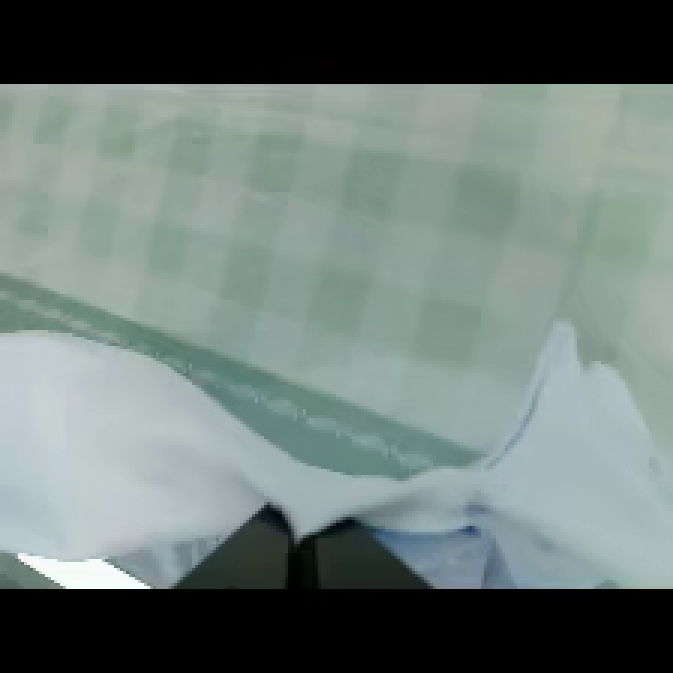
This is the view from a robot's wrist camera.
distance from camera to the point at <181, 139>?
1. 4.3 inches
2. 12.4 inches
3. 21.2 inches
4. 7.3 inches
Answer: 3.
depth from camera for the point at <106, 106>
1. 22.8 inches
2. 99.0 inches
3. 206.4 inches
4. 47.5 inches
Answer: 1.
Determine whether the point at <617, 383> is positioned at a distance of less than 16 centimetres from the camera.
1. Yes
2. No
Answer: 2.
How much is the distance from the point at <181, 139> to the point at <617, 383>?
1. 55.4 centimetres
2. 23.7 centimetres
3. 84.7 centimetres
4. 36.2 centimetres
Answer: 4.
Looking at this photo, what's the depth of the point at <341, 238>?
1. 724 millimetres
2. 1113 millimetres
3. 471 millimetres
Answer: 3.
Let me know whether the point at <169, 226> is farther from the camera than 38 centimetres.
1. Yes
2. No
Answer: 1.
